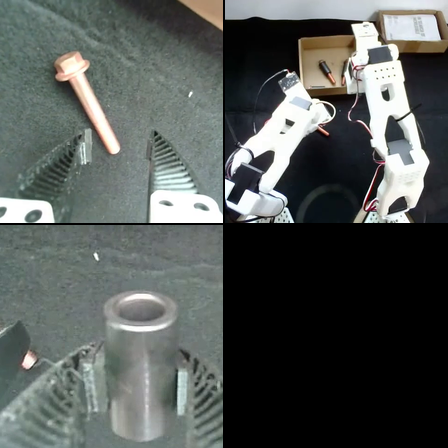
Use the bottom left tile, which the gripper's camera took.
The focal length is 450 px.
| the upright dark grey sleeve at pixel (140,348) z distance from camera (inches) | 4 |
